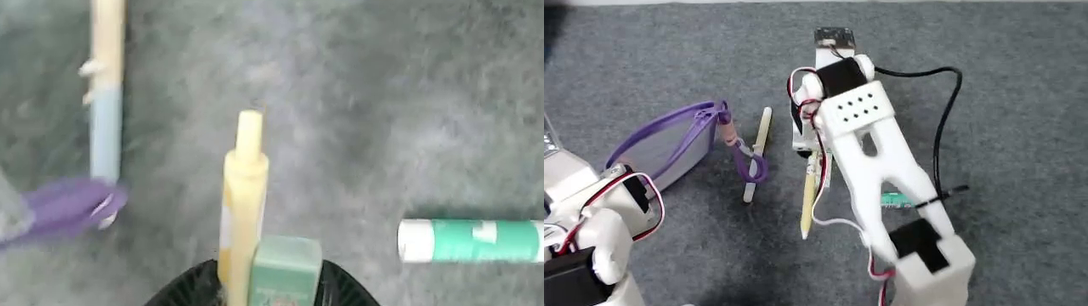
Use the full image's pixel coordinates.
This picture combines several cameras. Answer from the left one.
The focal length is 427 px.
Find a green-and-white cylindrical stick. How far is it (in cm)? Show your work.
Position in the image: (489, 241)
Edge pixels: (490, 220), (490, 260)
Span in pixels = 260 - 220 = 40 px
True span ≈ 1.9 cm
Depth = focal length * true span / span in pixels = 427 * 1.9 / 40 = 20.3 cm
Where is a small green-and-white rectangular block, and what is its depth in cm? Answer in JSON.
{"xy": [280, 302], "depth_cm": 12.5}
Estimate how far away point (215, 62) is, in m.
0.194
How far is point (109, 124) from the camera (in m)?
0.197
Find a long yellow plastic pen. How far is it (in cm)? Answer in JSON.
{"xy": [244, 188], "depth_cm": 11.4}
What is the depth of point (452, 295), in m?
0.227
